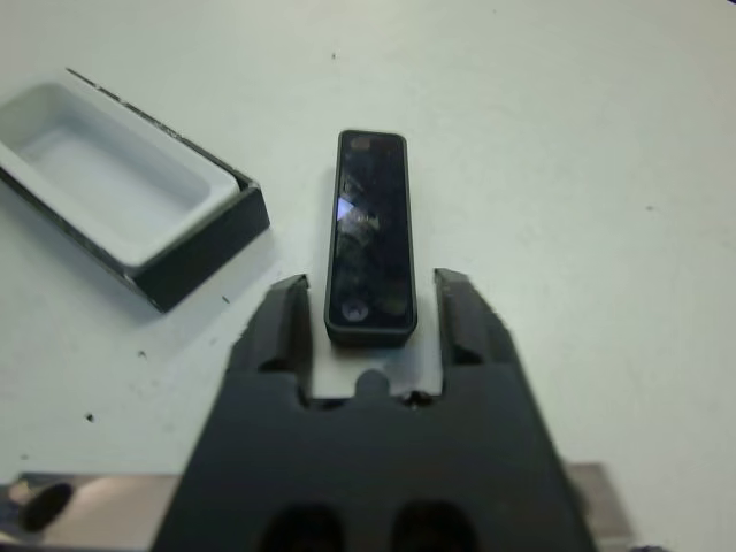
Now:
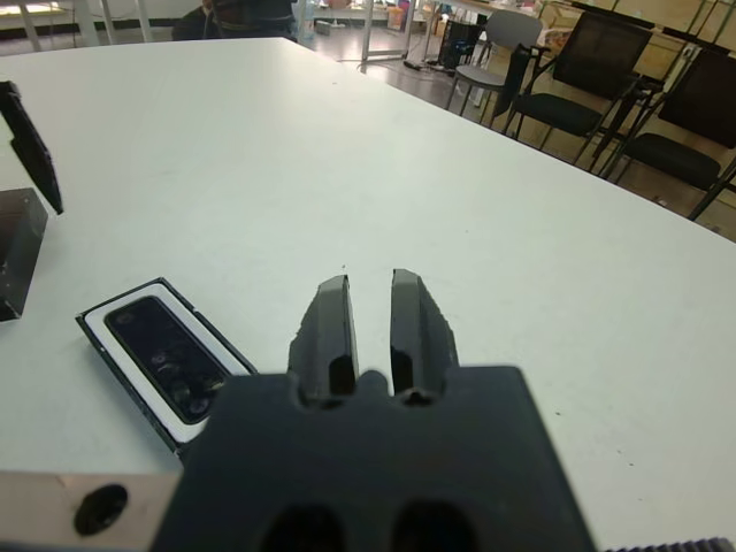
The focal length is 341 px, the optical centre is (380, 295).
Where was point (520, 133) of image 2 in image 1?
out of view
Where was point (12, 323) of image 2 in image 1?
out of view
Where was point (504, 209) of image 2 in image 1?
out of view
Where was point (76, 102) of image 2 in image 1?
out of view
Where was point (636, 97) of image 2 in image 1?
out of view
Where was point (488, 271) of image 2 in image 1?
[531, 57]
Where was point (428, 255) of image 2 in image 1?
[448, 40]
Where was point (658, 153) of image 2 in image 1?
out of view
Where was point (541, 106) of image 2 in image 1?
out of view
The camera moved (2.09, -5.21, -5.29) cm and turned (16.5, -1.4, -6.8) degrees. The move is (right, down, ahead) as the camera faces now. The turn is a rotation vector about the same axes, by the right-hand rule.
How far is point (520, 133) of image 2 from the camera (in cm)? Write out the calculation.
Same point in image 1: out of view, so can't triangulate
Depth ≈ 229.3 cm
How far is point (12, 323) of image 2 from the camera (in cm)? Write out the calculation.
Same point in image 1: out of view, so can't triangulate
Depth ≈ 19.2 cm
